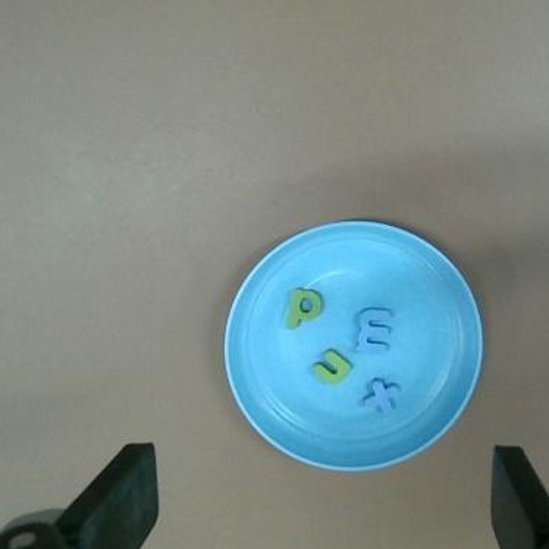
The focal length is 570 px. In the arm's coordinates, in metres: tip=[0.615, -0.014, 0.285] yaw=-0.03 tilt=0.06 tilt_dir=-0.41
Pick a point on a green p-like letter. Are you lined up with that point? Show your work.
Green p-like letter: at (304, 300)
Going straight down, the gripper lands at: (325, 300)
Error right in the picture ~ -0.016 m
Error up in the picture ~ 0.001 m
Picture right, in the arm's axes = (cos(yaw), sin(yaw)) = (cos(-0.03), sin(-0.03)) = (1.000, -0.030)
Picture up, in the arm's axes = (-sin(yaw), cos(yaw)) = (0.030, 1.000)
Move = error right * picture right + error up * picture up = -0.016 * (1.000, -0.030) + 0.001 * (0.030, 1.000) = (-0.016, 0.001) m
Target = tip + move = (0.615, -0.014) + (-0.016, 0.001) = (0.599, -0.013) m
Distance to move = sqrt((-0.016)**2 + 0.001**2) = 0.016 m
Lined up (within 0.02 m)? 0.016 < 0.02, so yes
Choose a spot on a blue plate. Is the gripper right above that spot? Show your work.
Blue plate: at (353, 333)
Going straight down, the gripper lands at: (325, 300)
Error right in the picture ~ 0.022 m
Error up in the picture ~ -0.028 m
Picture right, in the arm's axes = (cos(yaw), sin(yaw)) = (cos(-0.03), sin(-0.03)) = (1.000, -0.030)
Picture up, in the arm's axes = (-sin(yaw), cos(yaw)) = (0.030, 1.000)
Move = error right * picture right + error up * picture up = 0.022 * (1.000, -0.030) + (-0.028) * (0.030, 1.000) = (0.021, -0.029) m
Target = tip + move = (0.615, -0.014) + (0.021, -0.029) = (0.636, -0.043) m
Distance to move = sqrt(0.021**2 + (-0.029)**2) = 0.036 m
Lined up (within 0.02 m)? 0.036 >= 0.02, so no
